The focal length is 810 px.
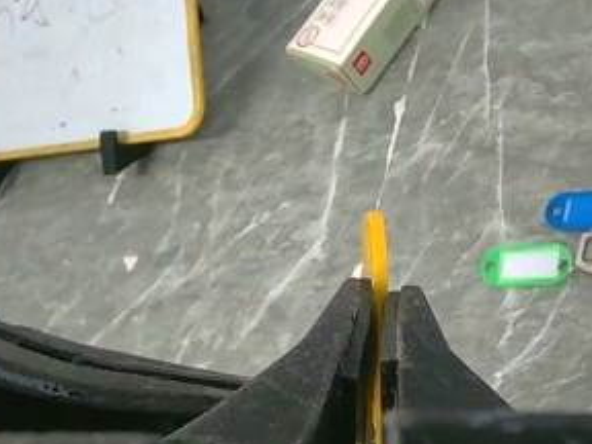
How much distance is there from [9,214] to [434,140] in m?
0.36

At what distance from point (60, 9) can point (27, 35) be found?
0.04 m

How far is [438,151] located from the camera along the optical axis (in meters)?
0.46

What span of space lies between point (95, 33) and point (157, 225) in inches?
5.81

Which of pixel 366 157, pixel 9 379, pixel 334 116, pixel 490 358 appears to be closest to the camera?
pixel 9 379

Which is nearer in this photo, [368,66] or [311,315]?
[311,315]

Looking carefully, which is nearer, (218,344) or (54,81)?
(218,344)

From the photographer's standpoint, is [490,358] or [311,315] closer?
[490,358]

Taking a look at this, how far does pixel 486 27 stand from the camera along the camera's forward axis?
495mm

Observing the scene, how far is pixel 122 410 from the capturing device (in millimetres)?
143

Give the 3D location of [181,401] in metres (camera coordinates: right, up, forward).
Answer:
(-0.020, -0.032, 0.150)

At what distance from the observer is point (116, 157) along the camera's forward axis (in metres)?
0.58

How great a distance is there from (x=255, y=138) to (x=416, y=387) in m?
0.47

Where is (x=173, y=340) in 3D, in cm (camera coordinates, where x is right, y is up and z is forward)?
(-7.1, -7.0, 50.0)

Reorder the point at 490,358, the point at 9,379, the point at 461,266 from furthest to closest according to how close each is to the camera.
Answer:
the point at 461,266, the point at 490,358, the point at 9,379

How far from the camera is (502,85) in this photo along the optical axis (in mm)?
463

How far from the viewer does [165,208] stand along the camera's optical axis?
1.868ft

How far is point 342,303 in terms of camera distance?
0.13 metres

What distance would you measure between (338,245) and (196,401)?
32.1cm

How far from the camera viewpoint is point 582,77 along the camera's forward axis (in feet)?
1.43

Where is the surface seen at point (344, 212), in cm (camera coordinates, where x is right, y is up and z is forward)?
(2.9, 0.6, 48.0)

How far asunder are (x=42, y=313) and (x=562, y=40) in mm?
387

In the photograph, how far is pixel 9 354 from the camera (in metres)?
0.14
